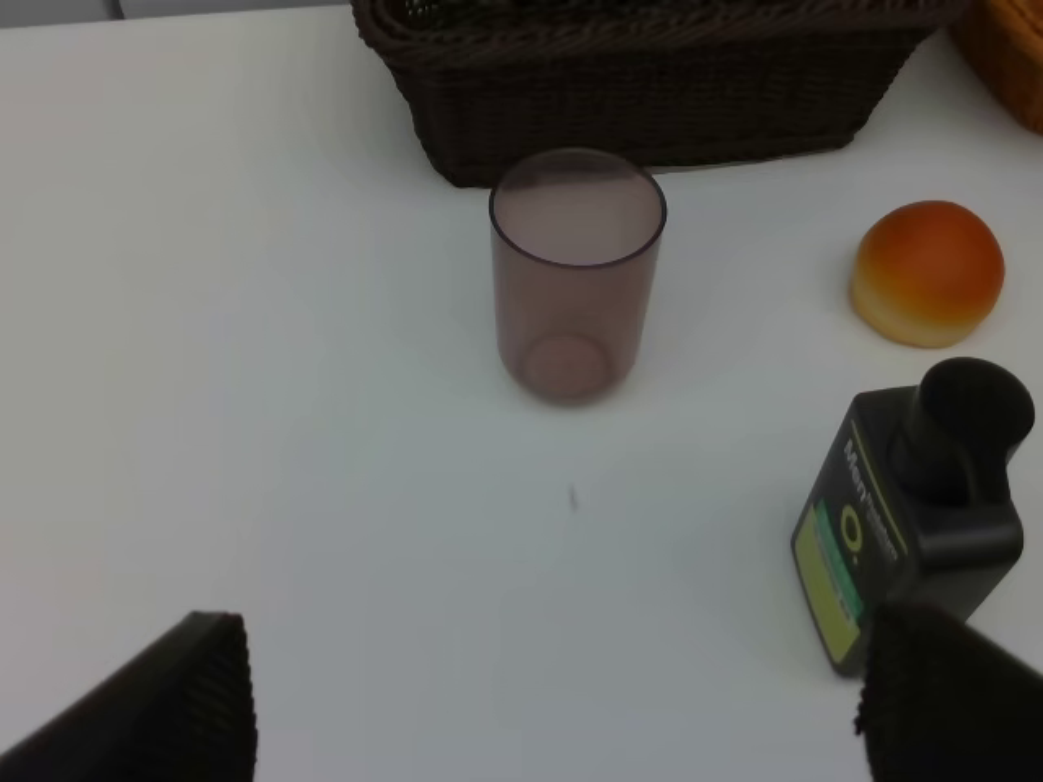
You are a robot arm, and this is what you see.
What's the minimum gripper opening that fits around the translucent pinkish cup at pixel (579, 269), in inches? 2.4 inches
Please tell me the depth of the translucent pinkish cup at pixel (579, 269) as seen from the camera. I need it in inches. 13.9 inches
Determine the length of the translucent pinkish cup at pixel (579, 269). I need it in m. 0.106 metres
